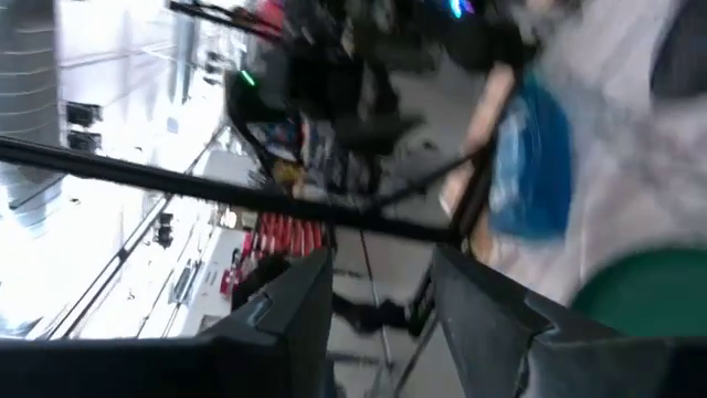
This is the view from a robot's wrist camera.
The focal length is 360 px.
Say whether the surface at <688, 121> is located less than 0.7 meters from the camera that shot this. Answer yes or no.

yes

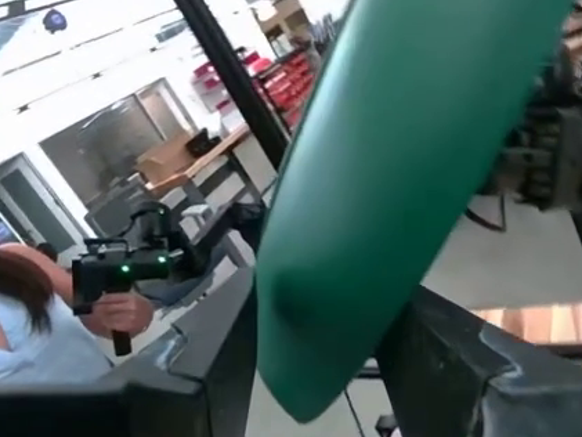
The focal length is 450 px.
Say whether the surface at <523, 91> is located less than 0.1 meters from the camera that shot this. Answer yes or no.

yes

